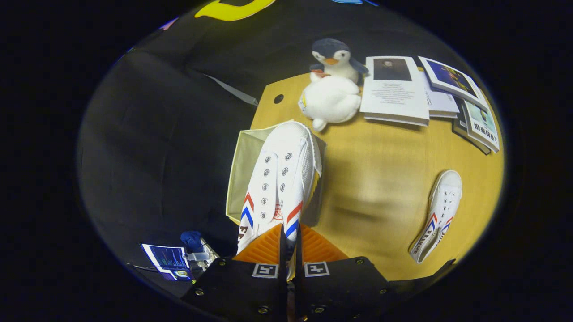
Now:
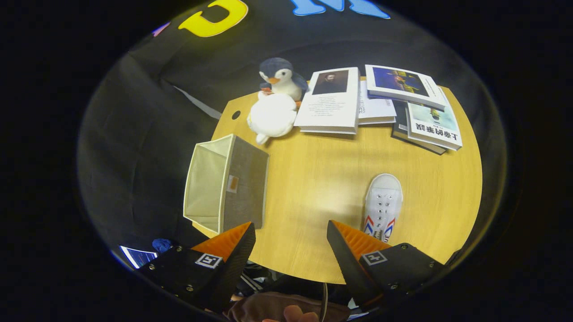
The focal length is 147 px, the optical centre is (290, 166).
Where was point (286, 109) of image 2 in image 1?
[349, 93]
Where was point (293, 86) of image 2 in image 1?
[351, 69]
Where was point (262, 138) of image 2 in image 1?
[320, 124]
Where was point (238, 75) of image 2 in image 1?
[277, 57]
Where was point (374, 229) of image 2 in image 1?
[436, 226]
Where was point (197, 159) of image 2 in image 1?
[242, 149]
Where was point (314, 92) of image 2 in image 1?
[375, 77]
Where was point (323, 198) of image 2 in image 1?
[390, 194]
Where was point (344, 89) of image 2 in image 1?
[408, 78]
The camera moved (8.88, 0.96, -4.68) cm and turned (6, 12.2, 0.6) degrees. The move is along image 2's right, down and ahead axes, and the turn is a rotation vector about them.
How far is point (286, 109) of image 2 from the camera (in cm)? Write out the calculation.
In image 1: (349, 93)
Lens distortion: too large to triangulate
Estimated depth ~ 39.5 cm
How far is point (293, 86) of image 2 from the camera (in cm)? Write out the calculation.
In image 1: (351, 69)
Lens distortion: too large to triangulate
Estimated depth ~ 40.6 cm
